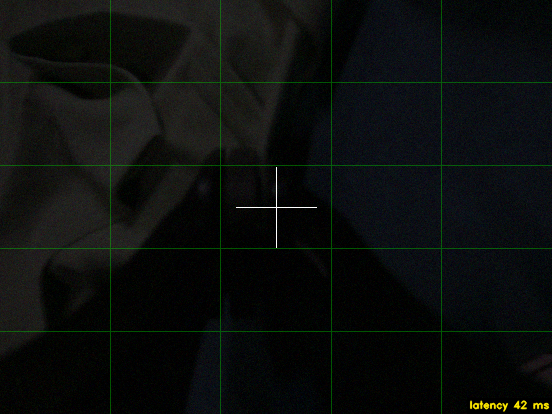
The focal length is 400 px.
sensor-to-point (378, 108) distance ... 13.2cm
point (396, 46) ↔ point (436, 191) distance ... 5.0cm
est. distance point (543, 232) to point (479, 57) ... 5.2cm
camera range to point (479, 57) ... 11.5cm
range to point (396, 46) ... 13.0cm
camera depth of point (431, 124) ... 12.2cm
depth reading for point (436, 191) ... 11.9cm
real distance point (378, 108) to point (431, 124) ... 1.8cm
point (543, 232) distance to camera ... 10.2cm
